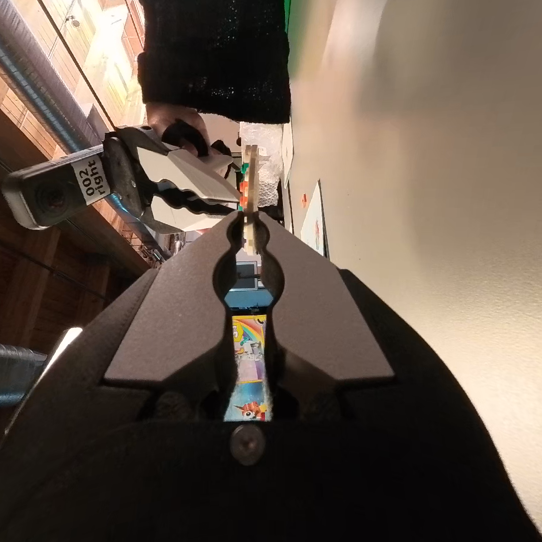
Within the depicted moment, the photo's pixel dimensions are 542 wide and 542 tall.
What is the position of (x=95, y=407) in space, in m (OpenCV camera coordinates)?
(-0.036, 0.027, 0.059)

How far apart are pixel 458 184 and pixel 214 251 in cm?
9.7

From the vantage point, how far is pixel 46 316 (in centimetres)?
344.9

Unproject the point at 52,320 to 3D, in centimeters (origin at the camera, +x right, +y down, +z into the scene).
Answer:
(-275.1, 60.3, 358.0)

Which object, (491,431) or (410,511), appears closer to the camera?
(410,511)

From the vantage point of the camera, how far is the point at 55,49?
10.206ft

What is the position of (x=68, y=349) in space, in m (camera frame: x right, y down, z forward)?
(-0.049, 0.018, 0.069)

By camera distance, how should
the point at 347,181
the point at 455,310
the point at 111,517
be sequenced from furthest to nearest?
the point at 347,181 → the point at 455,310 → the point at 111,517

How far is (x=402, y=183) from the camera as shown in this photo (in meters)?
0.159

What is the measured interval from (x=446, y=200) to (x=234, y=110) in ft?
0.603

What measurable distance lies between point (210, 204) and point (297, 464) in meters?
0.183

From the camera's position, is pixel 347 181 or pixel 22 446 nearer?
pixel 22 446

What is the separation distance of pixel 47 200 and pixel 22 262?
3.766 metres

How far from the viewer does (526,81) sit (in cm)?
8.4

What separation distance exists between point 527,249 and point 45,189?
28.4cm

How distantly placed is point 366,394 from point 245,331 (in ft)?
1.460

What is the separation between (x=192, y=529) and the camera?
0.146 ft

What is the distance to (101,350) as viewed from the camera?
6.9 centimetres

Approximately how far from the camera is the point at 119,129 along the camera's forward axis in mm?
220

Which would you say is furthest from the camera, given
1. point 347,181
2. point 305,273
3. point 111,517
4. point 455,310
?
point 347,181

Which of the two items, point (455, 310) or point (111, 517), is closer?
point (111, 517)

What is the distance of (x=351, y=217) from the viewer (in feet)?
0.801

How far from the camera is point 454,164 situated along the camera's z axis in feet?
0.385
